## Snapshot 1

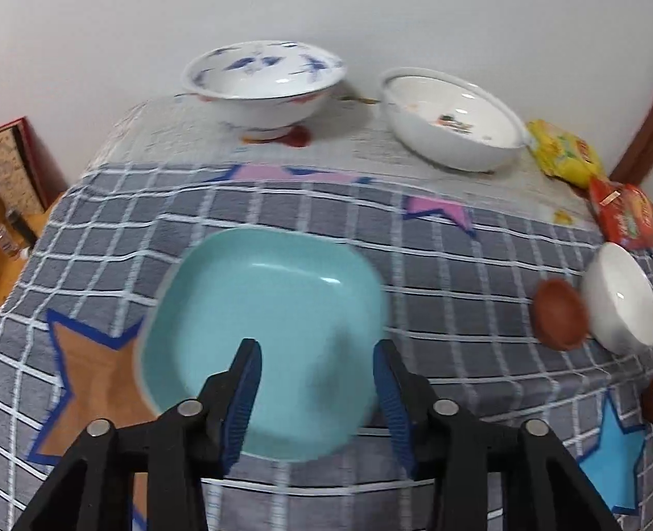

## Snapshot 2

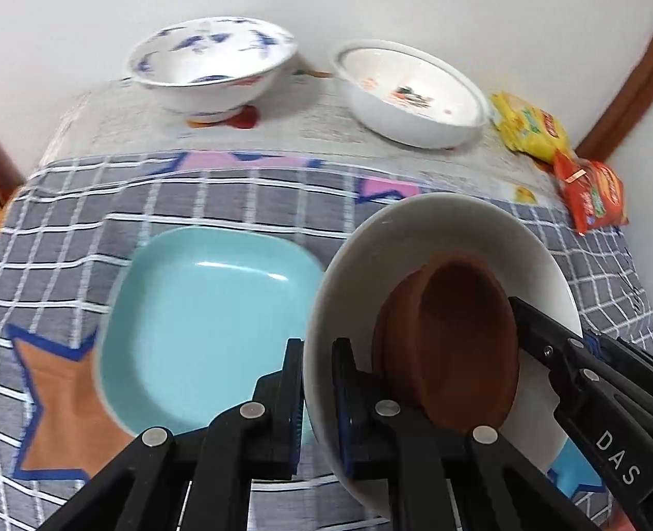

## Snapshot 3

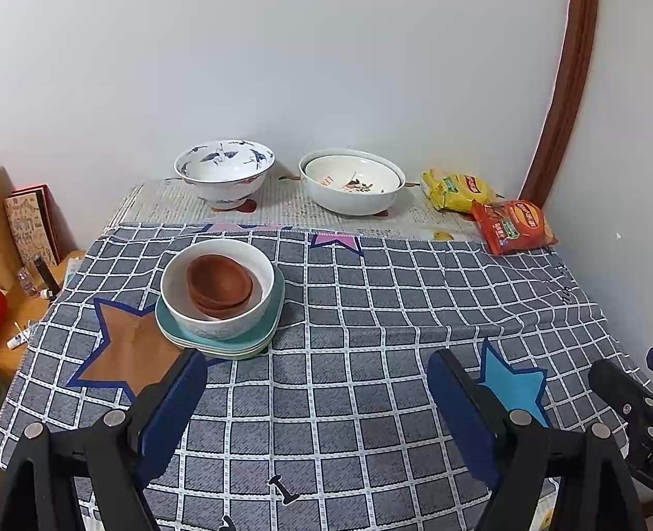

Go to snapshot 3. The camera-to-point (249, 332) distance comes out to 0.310 metres.
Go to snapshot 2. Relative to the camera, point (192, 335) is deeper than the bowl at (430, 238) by 0.068 metres.
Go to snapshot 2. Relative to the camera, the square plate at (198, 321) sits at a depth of 0.199 metres.
